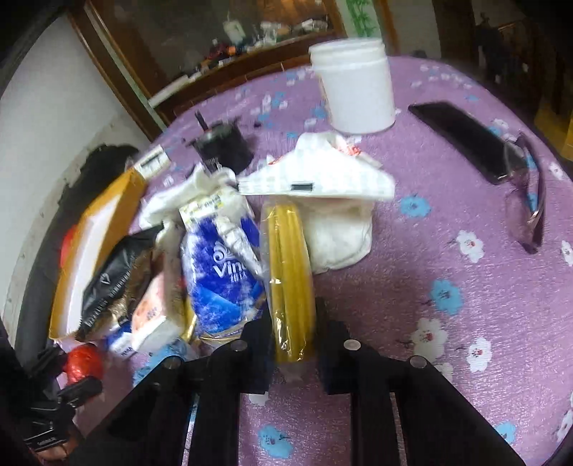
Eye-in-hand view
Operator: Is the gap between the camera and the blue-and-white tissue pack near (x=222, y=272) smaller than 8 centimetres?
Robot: No
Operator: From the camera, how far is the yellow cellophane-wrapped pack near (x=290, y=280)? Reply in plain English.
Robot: 9.4 centimetres, roughly.
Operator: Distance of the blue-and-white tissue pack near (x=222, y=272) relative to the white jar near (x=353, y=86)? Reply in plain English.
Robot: Around 20.5 centimetres.
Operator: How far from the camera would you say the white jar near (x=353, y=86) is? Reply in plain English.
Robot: Close to 16.9 centimetres.
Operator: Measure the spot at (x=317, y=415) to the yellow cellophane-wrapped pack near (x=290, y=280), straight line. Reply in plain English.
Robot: Estimated: 8.2 centimetres.
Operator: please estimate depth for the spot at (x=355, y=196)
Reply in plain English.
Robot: Close to 8.6 centimetres.
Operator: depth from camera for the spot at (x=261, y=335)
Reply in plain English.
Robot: It's roughly 8.2 centimetres from the lens.
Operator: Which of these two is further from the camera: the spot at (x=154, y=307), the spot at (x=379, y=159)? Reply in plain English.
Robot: The spot at (x=379, y=159) is further.
